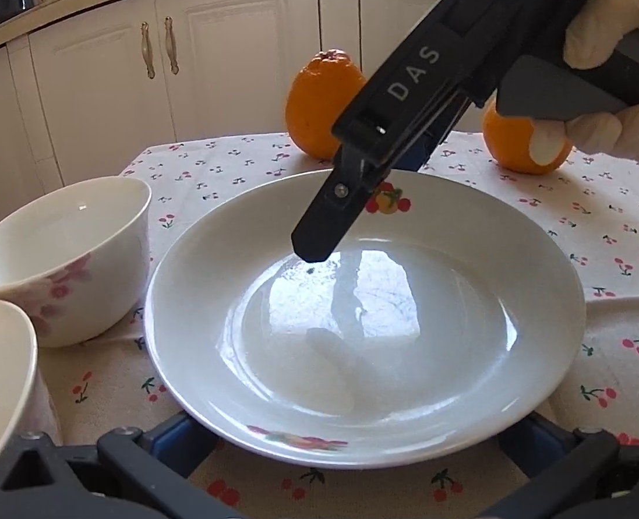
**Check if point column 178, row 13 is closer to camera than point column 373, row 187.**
no

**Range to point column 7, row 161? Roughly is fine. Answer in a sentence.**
From the viewpoint of this photo, point column 7, row 161 is 1025 millimetres away.

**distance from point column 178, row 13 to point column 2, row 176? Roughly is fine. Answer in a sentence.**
Taking depth into account, point column 178, row 13 and point column 2, row 176 are 731 millimetres apart.

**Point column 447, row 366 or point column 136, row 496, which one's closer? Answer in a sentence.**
Weighing point column 136, row 496 against point column 447, row 366 for camera distance, the nearer is point column 136, row 496.

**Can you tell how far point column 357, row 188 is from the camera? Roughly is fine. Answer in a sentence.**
The distance from the camera to point column 357, row 188 comes out to 153 millimetres.

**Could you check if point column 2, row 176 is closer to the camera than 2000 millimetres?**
yes

